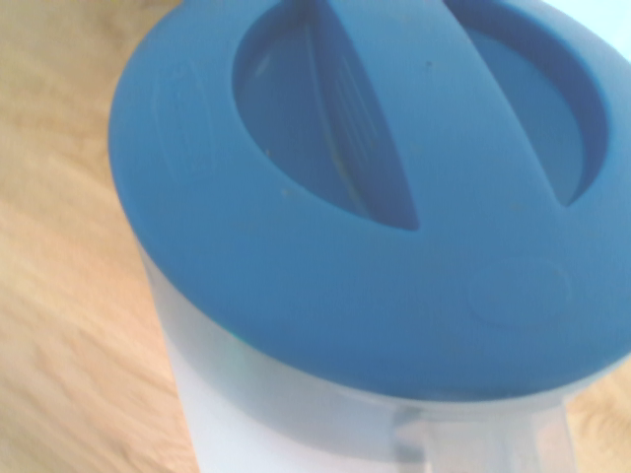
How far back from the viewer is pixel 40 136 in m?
0.488

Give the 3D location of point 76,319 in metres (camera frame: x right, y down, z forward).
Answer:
(-0.182, 0.067, 0.456)

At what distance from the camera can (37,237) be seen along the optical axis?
1.532ft

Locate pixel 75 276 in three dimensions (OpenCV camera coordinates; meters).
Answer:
(-0.186, 0.035, 0.464)

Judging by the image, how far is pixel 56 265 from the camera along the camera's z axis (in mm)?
464

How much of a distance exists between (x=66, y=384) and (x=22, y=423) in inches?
1.52

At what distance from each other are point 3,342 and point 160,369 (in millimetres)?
115

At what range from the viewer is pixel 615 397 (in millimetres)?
502

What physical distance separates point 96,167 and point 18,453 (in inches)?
8.70

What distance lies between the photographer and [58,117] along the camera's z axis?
49.3 centimetres

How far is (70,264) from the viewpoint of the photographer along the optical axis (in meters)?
0.465

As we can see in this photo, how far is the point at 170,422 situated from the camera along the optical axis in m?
0.448

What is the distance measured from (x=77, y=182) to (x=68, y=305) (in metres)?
0.099

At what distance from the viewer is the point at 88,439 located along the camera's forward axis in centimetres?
43.7

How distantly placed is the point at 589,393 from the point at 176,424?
33.3 cm

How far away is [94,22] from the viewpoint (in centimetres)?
51.8

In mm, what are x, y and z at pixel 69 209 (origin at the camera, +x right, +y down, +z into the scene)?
(-195, -17, 476)

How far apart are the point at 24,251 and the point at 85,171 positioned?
0.253 feet
